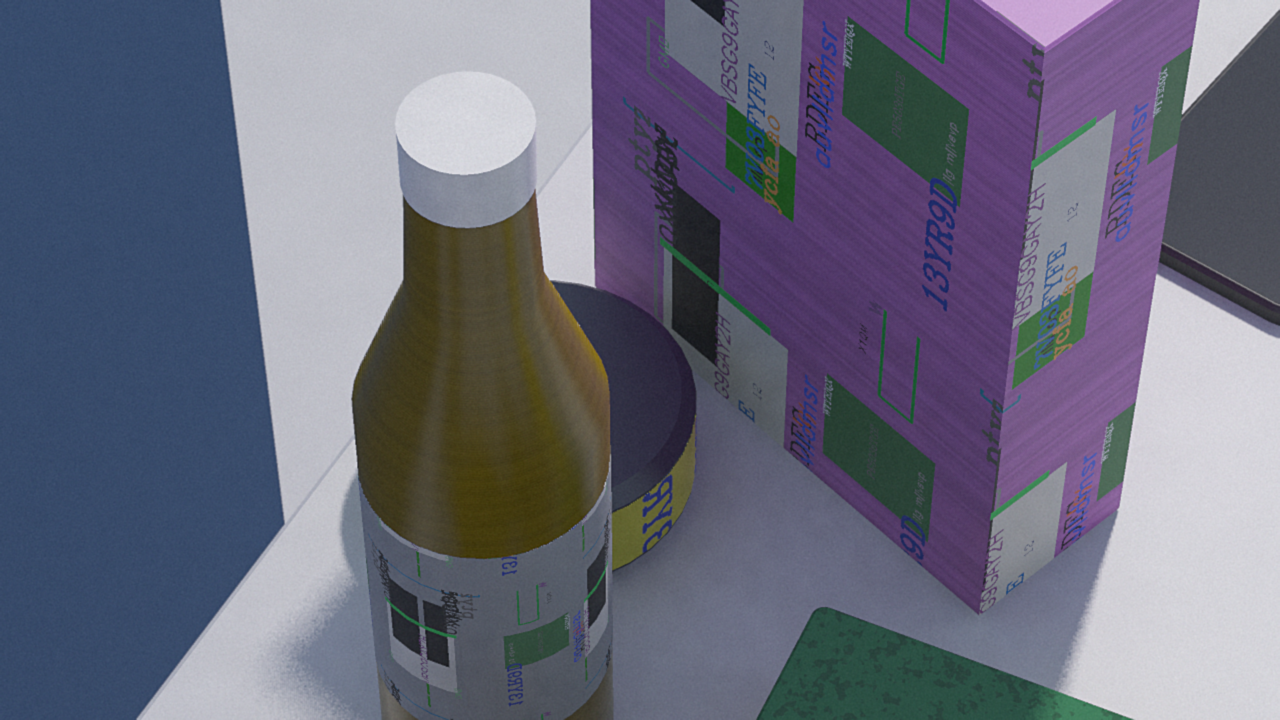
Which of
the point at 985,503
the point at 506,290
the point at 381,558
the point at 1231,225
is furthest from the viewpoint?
the point at 1231,225

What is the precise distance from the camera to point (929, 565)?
1.02 metres

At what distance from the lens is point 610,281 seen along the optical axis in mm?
1073

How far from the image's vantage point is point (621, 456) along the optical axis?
3.282 feet

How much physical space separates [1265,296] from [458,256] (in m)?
0.33

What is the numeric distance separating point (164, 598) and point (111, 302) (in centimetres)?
21.3

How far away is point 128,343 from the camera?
63.37 inches

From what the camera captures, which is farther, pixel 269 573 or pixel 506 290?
pixel 269 573

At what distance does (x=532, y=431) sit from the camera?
0.86 meters

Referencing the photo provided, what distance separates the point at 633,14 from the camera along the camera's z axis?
98.0 cm

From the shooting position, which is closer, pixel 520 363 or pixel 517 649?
pixel 520 363

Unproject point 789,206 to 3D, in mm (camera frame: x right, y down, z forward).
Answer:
(38, -39, 970)

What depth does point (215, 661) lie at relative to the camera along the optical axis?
39.42 inches

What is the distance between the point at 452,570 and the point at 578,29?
1.28m

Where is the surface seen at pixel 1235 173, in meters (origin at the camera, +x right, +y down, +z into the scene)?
(0.173, -0.054, 1.100)

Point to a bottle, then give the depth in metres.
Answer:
(483, 437), 0.854 metres

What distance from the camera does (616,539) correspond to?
3.295 ft

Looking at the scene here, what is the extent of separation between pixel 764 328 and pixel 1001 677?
0.403 ft
